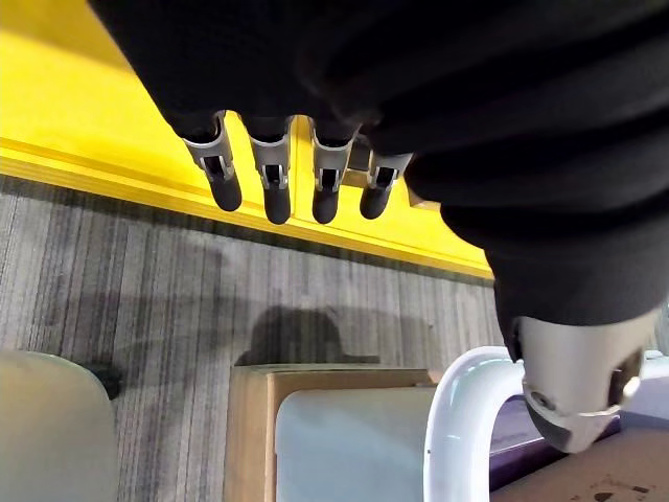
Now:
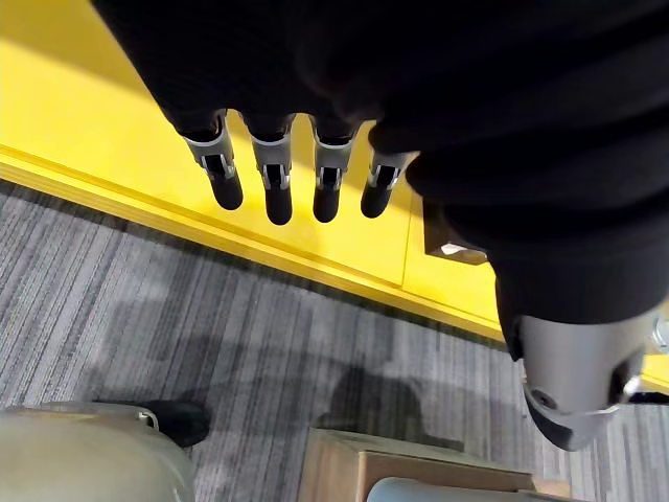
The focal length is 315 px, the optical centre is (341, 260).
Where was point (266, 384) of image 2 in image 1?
[178, 333]
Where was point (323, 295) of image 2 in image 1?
[230, 237]
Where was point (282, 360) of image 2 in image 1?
[194, 307]
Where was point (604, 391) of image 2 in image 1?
on the gripper
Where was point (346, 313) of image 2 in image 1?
[257, 253]
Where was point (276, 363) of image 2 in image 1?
[187, 311]
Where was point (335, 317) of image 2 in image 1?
[245, 258]
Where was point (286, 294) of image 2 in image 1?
[188, 240]
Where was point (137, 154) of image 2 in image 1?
out of view
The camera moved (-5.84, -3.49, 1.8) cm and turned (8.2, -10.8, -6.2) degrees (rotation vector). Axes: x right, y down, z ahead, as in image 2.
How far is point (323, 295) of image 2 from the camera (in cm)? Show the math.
Match in image 1: (230, 237)
Lens distortion: small
Without the rotation = (230, 237) rotated by (-8.2, 10.8, 6.2) degrees = (294, 274)
Disparity in x = 294 − 323 = -29 px
Pixels from centre = 294 − 341 = -47 px
Depth = (focal length × move right − pixels from centre × move ahead) / disparity = (315 × (-5.84) − (-47) × 1.8) / (-29) = (-1839.6 − (-84.6)) / (-29) = -1755 / (-29) = 60.5 cm
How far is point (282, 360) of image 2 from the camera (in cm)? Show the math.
Match in image 1: (194, 307)
Lens distortion: small
Without the rotation = (194, 307) rotated by (-8.2, 10.8, 6.2) degrees = (252, 337)
Disparity in x = 252 − 282 = -30 px
Pixels from centre = 252 − 341 = -89 px
Depth = (focal length × move right − pixels from centre × move ahead) / disparity = (315 × (-5.84) − (-89) × 1.8) / (-30) = (-1839.6 − (-160.2)) / (-30) = -1679.4 / (-30) = 56.0 cm
